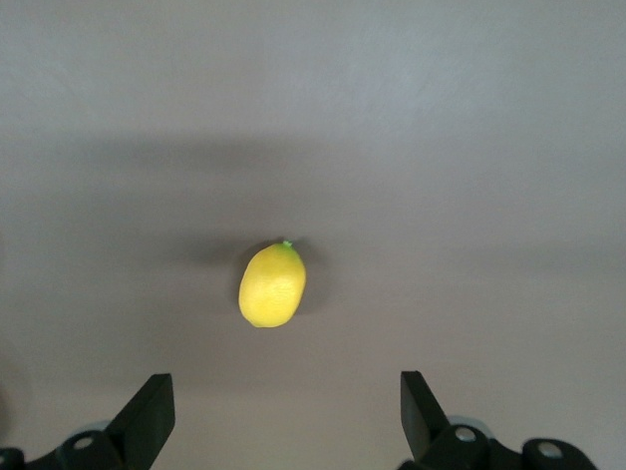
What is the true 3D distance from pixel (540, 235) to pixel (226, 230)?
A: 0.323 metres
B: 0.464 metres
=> A
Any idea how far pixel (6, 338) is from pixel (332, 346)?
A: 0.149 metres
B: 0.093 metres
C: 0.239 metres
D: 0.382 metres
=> D
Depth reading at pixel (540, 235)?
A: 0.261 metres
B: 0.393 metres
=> B
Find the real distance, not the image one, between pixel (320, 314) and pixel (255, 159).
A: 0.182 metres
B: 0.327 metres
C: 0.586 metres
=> A
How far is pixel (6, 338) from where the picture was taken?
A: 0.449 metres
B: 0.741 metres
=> A
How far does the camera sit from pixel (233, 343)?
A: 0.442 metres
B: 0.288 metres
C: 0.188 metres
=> A
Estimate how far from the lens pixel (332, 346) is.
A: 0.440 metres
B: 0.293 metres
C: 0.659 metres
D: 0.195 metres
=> A
